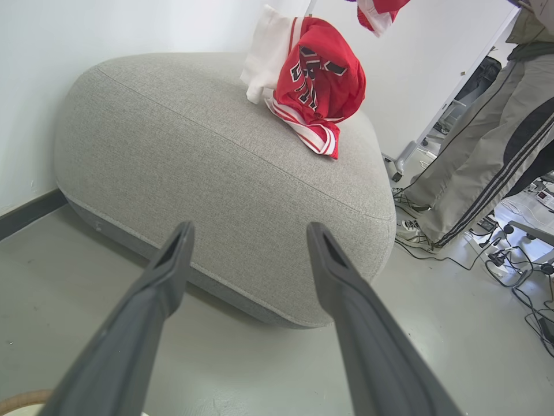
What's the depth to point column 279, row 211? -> 39.4 cm
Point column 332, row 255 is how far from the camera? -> 9.9 cm
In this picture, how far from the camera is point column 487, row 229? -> 182.5 cm
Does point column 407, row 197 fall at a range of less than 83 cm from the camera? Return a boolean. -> False
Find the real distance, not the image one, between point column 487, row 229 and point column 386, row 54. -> 125.4 cm
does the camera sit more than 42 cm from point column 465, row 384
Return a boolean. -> True
